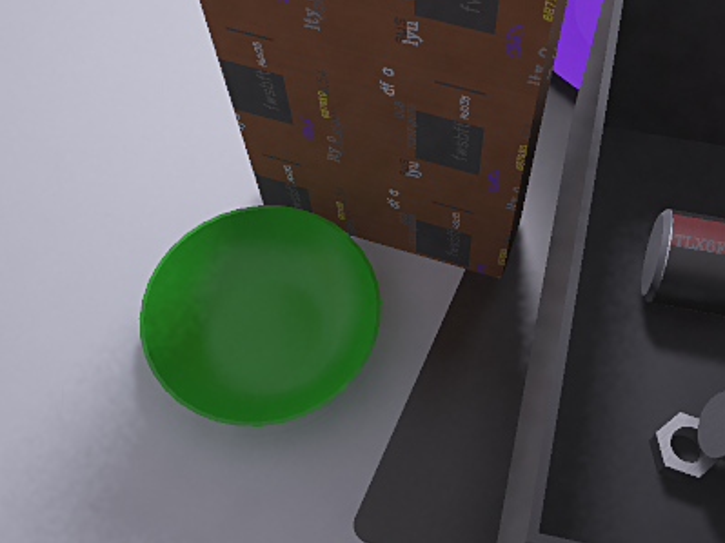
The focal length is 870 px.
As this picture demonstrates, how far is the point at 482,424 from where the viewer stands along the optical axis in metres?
0.594

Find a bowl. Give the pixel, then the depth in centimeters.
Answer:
[260,315], 63.9 centimeters

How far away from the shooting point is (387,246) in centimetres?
66.0

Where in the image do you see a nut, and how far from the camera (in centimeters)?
(669,458), 55.2 centimeters

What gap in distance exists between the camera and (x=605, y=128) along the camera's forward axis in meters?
0.695

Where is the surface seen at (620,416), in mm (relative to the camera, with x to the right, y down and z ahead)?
(178, 100, 588)

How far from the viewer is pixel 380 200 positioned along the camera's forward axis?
605 millimetres

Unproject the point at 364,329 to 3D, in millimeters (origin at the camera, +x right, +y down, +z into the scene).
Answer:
(1, 41, 607)

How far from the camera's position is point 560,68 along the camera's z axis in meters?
0.707

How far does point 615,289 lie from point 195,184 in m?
0.334

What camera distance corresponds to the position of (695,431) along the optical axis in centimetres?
56.5

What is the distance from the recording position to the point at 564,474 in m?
0.572

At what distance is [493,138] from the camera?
0.499 meters
